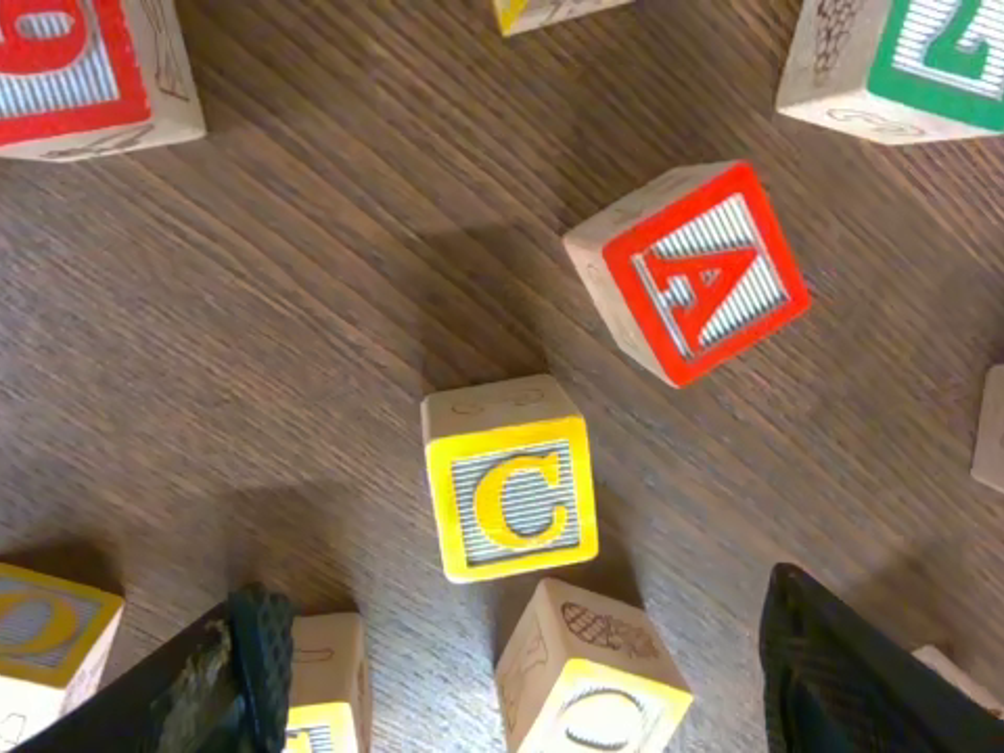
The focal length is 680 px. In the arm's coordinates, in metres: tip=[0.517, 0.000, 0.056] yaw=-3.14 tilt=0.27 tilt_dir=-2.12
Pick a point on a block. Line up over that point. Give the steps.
Block: pixel (505, 427)
Going straight down, the gripper lands at: (474, 521)
Error right in the picture ≈ 0.005 m
Error up in the picture ≈ 0.018 m
Picture right, in the arm's axes = (cos(yaw), sin(yaw)) = (cos(-3.14), sin(-3.14)) = (-1.000, -0.002)
Picture up, in the arm's axes = (-sin(yaw), cos(yaw)) = (0.002, -1.000)
Move = error right * picture right + error up * picture up = 0.005 * (-1.000, -0.002) + 0.018 * (0.002, -1.000) = (-0.005, -0.018) m
Goal = tip + move = (0.517, 0.000) + (-0.005, -0.018) = (0.512, -0.018) m
Distance to move = sqrt((-0.005)^2 + (-0.018)^2) = 0.019 m
Lined up before moving (within 0.02 m)? 0.019 < 0.02, so yes
